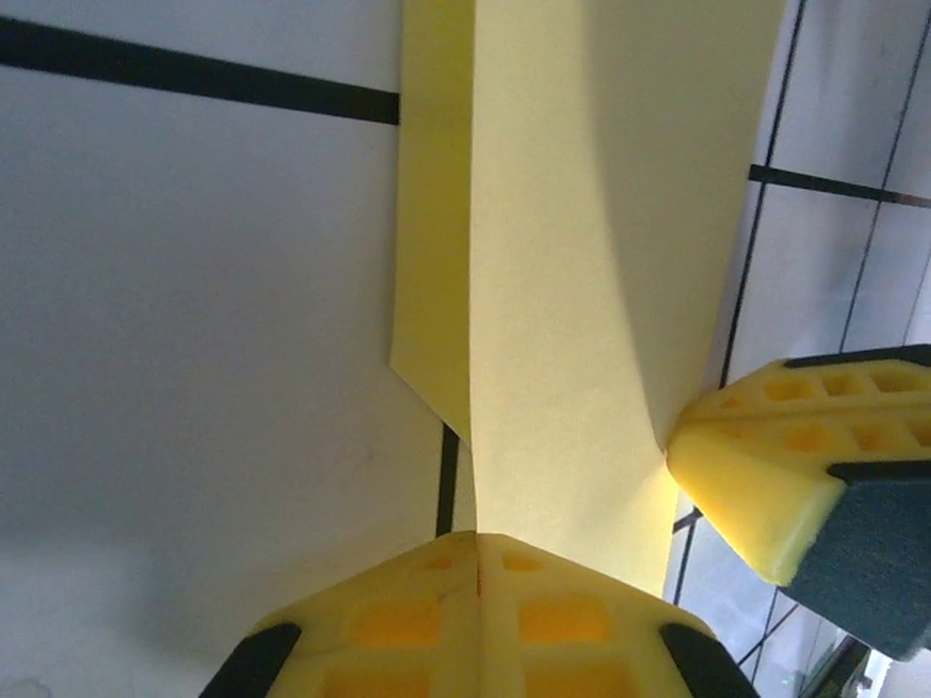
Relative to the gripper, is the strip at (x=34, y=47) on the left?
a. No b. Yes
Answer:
b
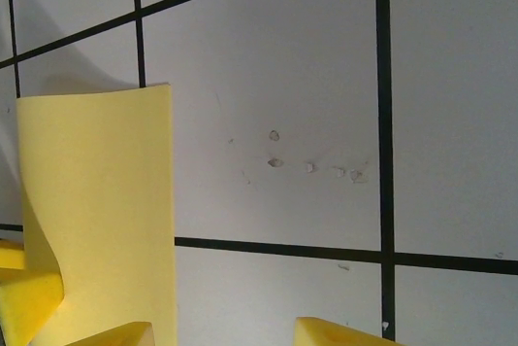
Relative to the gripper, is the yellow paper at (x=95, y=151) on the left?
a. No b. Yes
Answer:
b
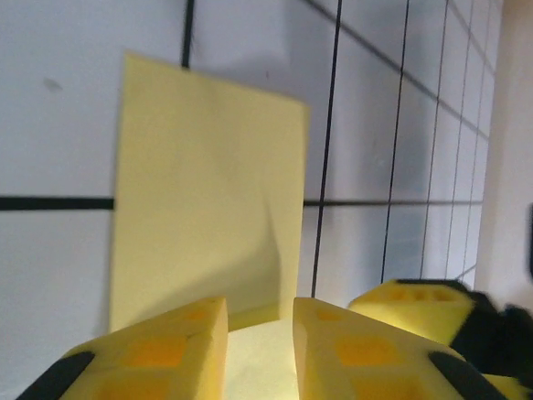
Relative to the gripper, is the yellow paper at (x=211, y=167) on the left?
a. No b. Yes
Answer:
b
